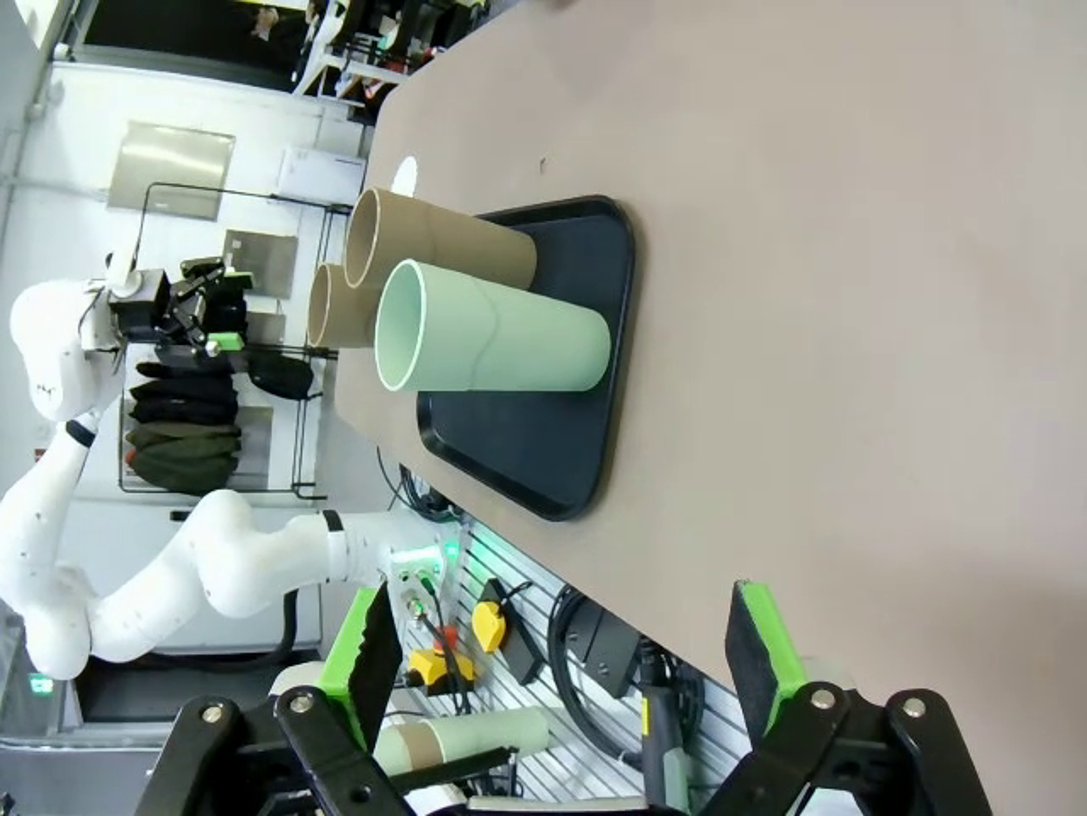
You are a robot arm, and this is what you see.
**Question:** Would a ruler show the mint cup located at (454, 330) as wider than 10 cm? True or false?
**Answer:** False

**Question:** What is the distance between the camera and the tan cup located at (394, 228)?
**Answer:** Estimated at 45.8 cm.

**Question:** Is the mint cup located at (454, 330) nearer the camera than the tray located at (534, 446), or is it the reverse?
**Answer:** That's the mint cup.

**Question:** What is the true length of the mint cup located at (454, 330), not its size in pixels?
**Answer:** 17.0 cm.

